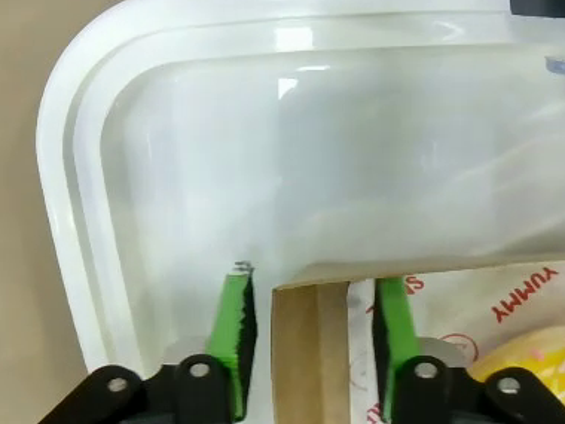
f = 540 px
<question>Which of point (473, 399) or the box near (305, 405) is the shorter distance from the camera? Use a full sentence.</question>
<answer>Measured from the camera, the closer of point (473, 399) and the box near (305, 405) is point (473, 399).</answer>
<question>Which of point (345, 109) or point (341, 42) is the shorter distance from the camera? Use a full sentence.</question>
<answer>Measured from the camera, the closer of point (345, 109) and point (341, 42) is point (341, 42).</answer>
<question>Which of point (421, 328) or point (408, 409) is the shorter distance from the camera? Use a full sentence.</question>
<answer>Measured from the camera, the closer of point (421, 328) and point (408, 409) is point (408, 409).</answer>
<question>How far back from the lens is point (552, 176)? Roughly is fine. Use a full sentence.</question>
<answer>Point (552, 176) has a depth from the camera of 149 mm.</answer>
<question>How far into the scene is point (356, 54), counting from the camera? Roughly is fine. Use a full sentence.</question>
<answer>The camera is separated from point (356, 54) by 141 mm.</answer>
<question>I want to know how far the box near (305, 405) is from point (345, 109). Roughly is fine. Use a full sentence.</question>
<answer>The straight-line distance between the box near (305, 405) and point (345, 109) is 93 mm.</answer>
